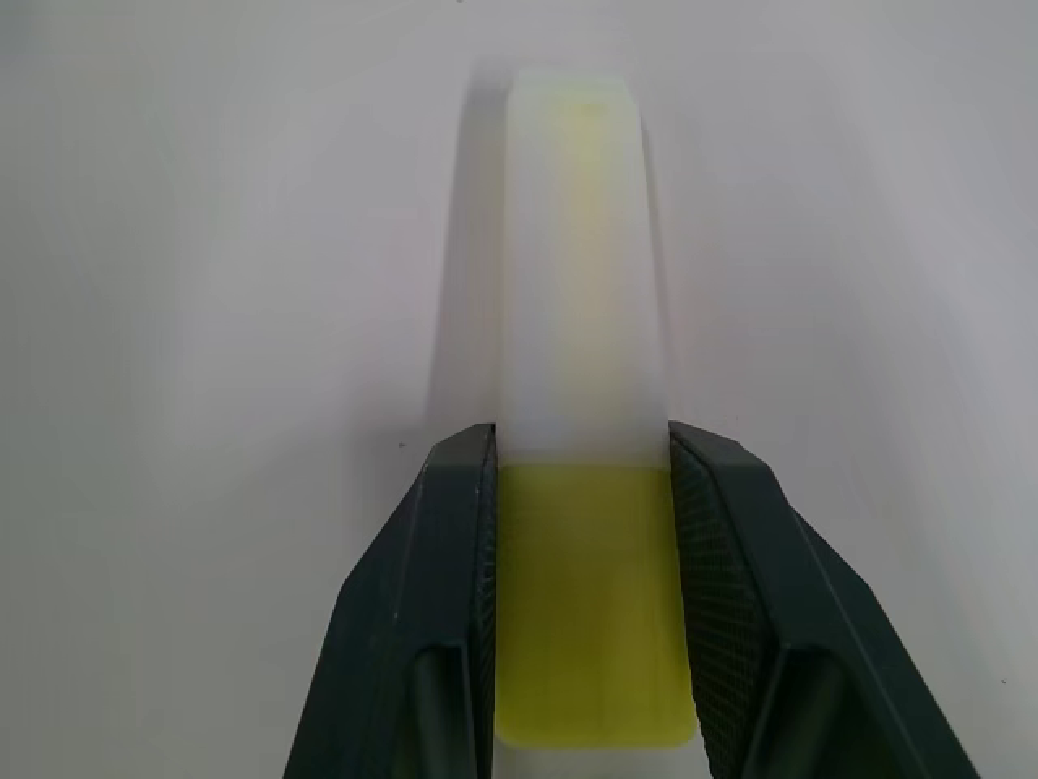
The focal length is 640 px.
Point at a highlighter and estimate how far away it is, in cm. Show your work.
Position in the image: (571, 325)
Edge pixels: (497, 410), (665, 410)
Size in the image = 665 − 497 = 168 px
Physical size ≈ 2.4 cm
Depth = focal length × physical size / size in the image = 640 × 2.4 / 168 = 9.1 cm
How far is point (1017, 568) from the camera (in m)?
0.106
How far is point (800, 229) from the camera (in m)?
0.129
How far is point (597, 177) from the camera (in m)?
0.109
